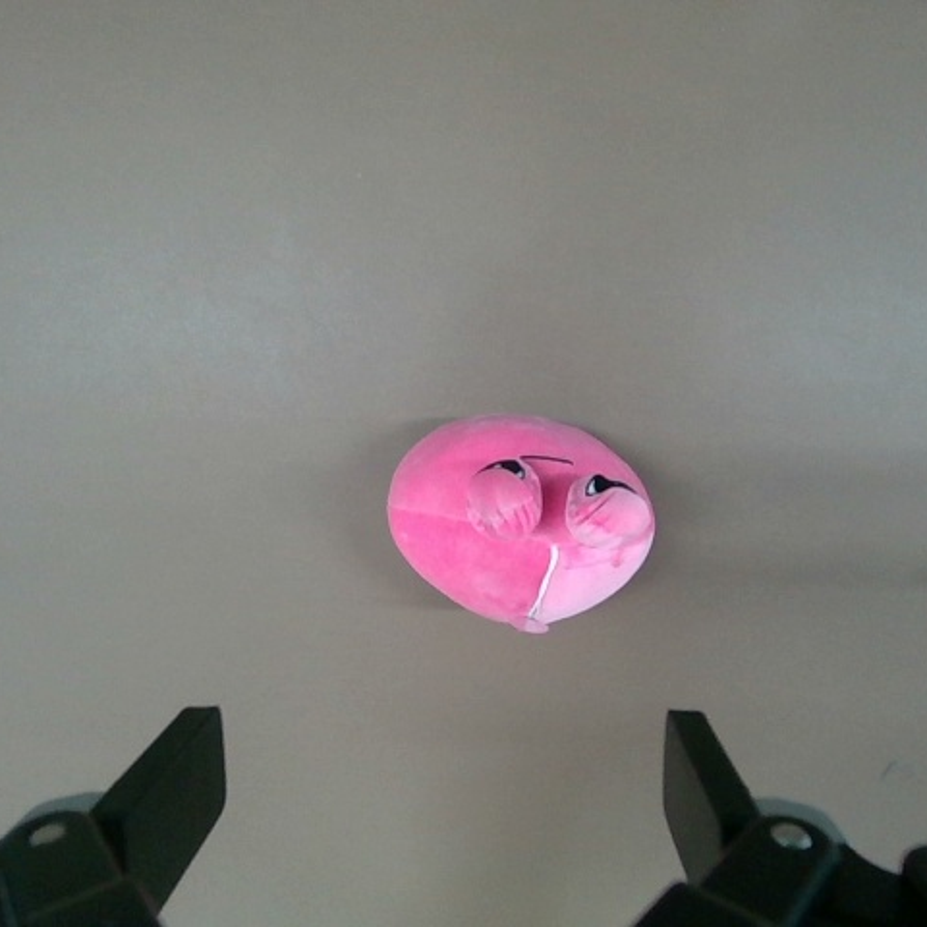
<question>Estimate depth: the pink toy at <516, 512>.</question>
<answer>422 millimeters</answer>
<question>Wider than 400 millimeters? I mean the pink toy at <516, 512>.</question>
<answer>No</answer>
